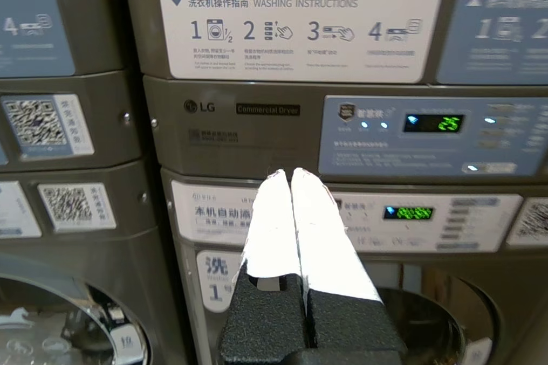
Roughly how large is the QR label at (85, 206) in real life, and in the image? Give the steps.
Physical span ≈ 9.7 cm
Opposite edges: (46, 208), (110, 206)
Apparent span = √((110 - 46)² + (208 - 206)²) = 64 px
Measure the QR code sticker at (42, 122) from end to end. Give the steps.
Physical span ≈ 6.5 cm
Opposite edges: (10, 122), (60, 122)
Apparent span = 60 - 10 = 50 px
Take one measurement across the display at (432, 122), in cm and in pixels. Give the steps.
Physical span ≈ 6.8 cm
Opposite edges: (405, 122), (462, 124)
Apparent span = √((462 - 405)² + (124 - 122)²) = 57 px
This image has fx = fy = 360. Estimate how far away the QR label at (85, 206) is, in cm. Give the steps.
Depth = focal length · physical span / apparent span = 360 · 9.7 / 64 = 54.6 cm
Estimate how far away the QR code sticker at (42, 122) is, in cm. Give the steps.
Depth = focal length · physical span / apparent span = 360 · 6.5 / 50 = 46.8 cm
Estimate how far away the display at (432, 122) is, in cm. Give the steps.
Depth = focal length · physical span / apparent span = 360 · 6.8 / 57 = 42.9 cm
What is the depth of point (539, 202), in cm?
49.3
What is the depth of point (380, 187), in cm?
47.7
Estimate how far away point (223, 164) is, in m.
0.475
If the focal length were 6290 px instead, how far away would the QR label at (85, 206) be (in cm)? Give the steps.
Depth = focal length · physical span / apparent span = 6290 · 9.7 / 64 = 953.3 cm
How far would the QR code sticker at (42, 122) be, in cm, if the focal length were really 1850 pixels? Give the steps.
Depth = focal length · physical span / apparent span = 1850 · 6.5 / 50 = 240.5 cm
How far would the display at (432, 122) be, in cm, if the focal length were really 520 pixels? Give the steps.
Depth = focal length · physical span / apparent span = 520 · 6.8 / 57 = 62.0 cm
